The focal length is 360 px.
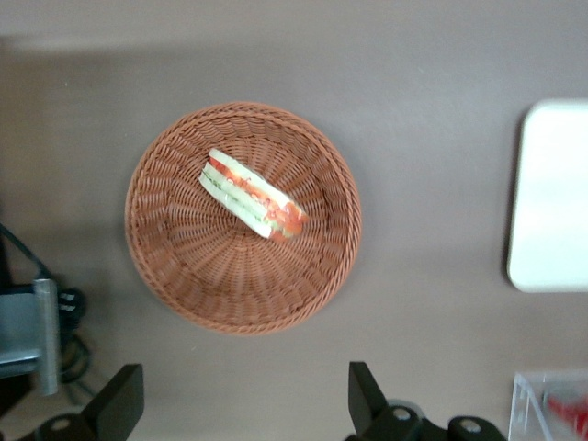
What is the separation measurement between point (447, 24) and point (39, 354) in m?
0.679

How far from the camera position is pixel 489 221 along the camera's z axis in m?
0.514

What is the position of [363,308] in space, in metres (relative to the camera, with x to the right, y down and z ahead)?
(0.099, 0.124, 0.529)

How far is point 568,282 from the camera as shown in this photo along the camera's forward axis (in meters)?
0.533

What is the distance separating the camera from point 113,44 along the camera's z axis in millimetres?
450

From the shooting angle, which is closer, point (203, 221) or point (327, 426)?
point (203, 221)

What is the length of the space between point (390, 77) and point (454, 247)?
0.840 ft

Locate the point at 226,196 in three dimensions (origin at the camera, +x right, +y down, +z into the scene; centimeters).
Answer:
(-8.0, -3.3, 40.9)

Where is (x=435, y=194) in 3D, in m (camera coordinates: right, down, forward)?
(0.196, -0.044, 0.503)

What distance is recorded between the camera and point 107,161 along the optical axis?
47.6cm

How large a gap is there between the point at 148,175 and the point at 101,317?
235 mm

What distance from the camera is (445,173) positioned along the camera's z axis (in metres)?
0.498

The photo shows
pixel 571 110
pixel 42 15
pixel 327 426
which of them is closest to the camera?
pixel 42 15

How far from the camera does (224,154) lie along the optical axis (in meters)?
0.433

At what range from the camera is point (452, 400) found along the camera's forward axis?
56.4 cm

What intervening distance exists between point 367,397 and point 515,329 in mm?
544

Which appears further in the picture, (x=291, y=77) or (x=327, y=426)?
(x=327, y=426)

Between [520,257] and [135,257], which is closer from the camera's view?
[135,257]

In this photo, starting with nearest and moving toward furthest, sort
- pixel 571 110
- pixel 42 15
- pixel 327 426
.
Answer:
pixel 42 15, pixel 571 110, pixel 327 426

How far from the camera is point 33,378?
52.3 centimetres

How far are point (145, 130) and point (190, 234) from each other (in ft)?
0.495

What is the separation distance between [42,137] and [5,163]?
6.1cm

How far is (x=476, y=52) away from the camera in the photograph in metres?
0.471
